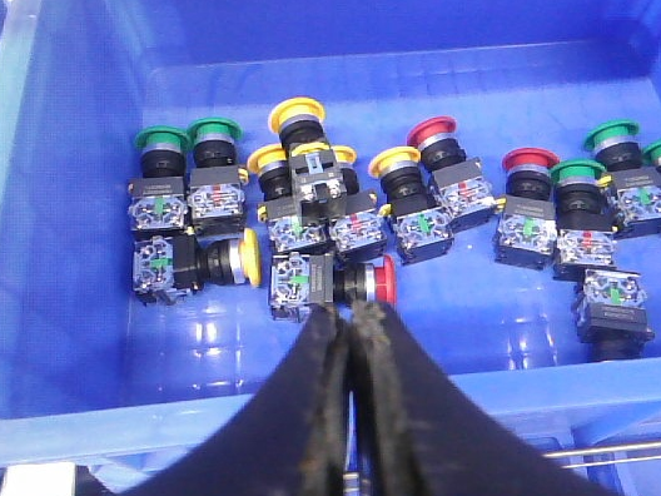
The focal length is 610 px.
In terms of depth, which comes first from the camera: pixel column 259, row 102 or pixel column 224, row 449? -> pixel column 224, row 449
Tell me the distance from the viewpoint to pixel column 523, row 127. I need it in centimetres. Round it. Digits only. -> 46
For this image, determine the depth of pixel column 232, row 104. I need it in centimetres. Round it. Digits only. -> 47
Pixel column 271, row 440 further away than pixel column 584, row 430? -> nope
